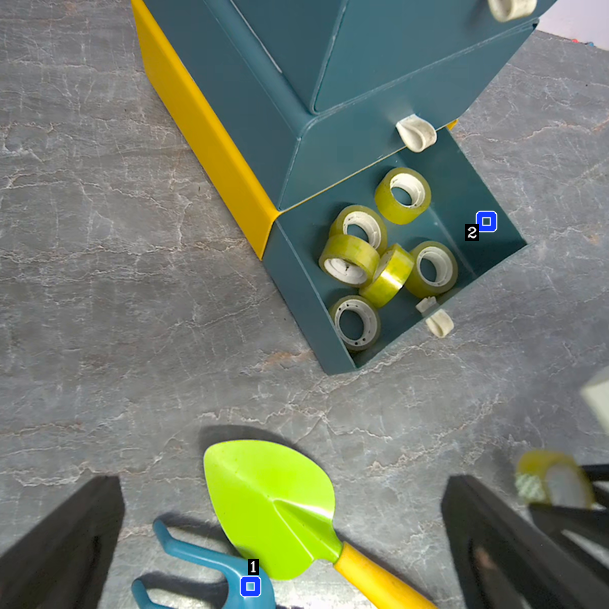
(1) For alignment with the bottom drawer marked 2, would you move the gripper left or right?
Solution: right
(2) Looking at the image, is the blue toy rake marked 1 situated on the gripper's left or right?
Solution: left
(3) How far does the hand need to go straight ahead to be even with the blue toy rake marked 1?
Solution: 50 millimetres
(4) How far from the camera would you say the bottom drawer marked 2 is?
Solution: 297 millimetres
